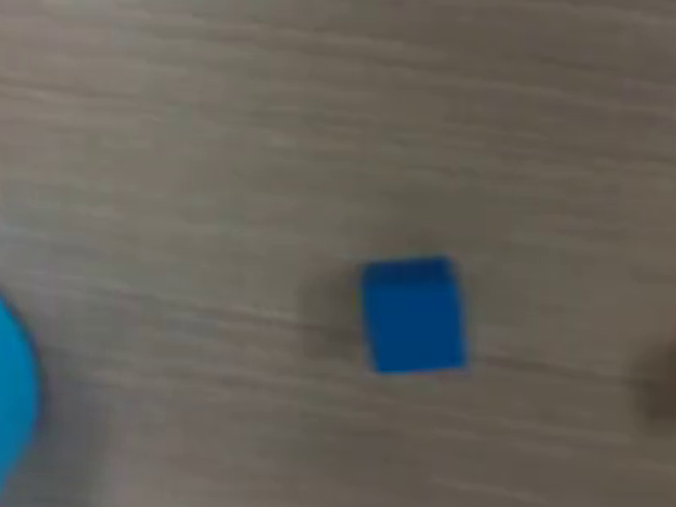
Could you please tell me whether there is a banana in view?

No, there is no banana in view.

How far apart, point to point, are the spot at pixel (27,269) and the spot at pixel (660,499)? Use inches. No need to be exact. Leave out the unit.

8

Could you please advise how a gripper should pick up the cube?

Please align the jaws with two opposite side faces of the cube and close them gently before lifting straight up.

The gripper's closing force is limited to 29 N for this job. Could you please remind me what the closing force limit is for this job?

The closing force limit for this job is 29 N.

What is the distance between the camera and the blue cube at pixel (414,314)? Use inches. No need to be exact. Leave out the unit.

11

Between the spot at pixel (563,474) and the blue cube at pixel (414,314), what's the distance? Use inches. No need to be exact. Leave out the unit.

3

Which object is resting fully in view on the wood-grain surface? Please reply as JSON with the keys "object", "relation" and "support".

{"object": "blue cube", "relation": "on", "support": "wood-grain surface"}

